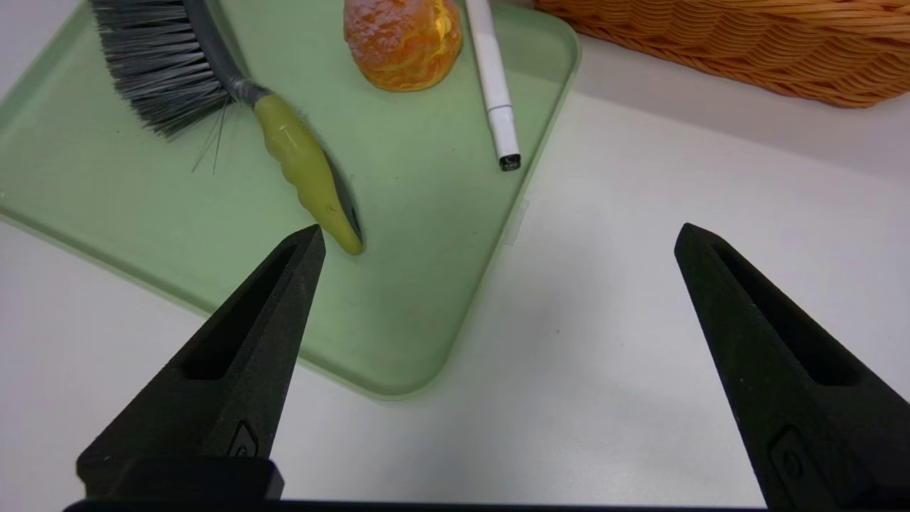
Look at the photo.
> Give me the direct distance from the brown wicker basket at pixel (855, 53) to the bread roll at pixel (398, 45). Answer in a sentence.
Measured in 3D, the distance from the brown wicker basket at pixel (855, 53) to the bread roll at pixel (398, 45) is 9.4 inches.
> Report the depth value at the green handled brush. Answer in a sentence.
Along the camera's viewing axis, the green handled brush is 11.5 inches out.
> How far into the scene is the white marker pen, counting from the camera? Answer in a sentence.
From where the picture was taken, the white marker pen is about 11.0 inches away.
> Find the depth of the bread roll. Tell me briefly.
The bread roll sits 10.8 inches from the camera.
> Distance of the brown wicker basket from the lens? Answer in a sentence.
The camera sees the brown wicker basket at a depth of 8.9 inches.
